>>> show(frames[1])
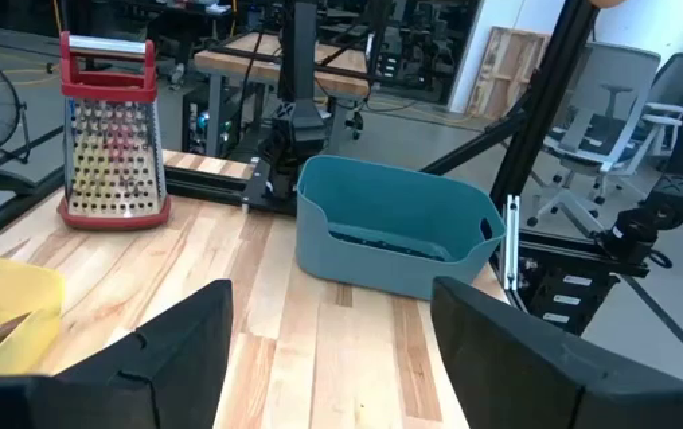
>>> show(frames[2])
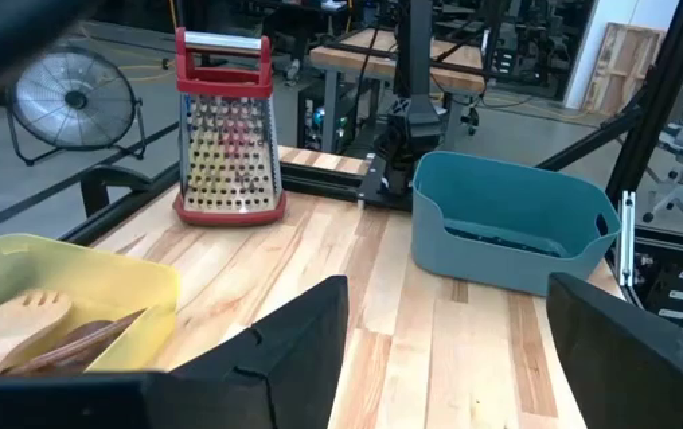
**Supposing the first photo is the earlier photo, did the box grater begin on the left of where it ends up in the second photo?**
yes

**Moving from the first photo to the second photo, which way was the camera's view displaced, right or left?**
left

